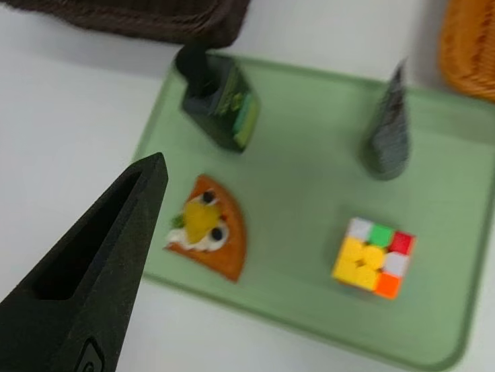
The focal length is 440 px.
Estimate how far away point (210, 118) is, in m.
0.39
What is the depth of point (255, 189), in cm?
46.4
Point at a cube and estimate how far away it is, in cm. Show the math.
Location: (375, 252)
Edge pixels: (341, 246), (407, 269)
Apparent size = √((407 - 341)² + (269 - 246)²) = 70 px
Physical size ≈ 5.8 cm
Depth = focal length · physical size / apparent size = 440 · 5.8 / 70 = 36.5 cm
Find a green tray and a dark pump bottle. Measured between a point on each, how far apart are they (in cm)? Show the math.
Green tray: pixel (300, 184), depth ≈ 45.7 cm
Dark pump bottle: pixel (220, 102), depth ≈ 38.7 cm
Gap across the image ≈ 10.3 cm
Depth gap = 45.7 - 38.7 = 7.0 cm
Straight-line distance = √(gap across the image² + depth gap²) = √(10.3² + 7.0²) = 12.5 cm
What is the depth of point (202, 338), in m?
0.43
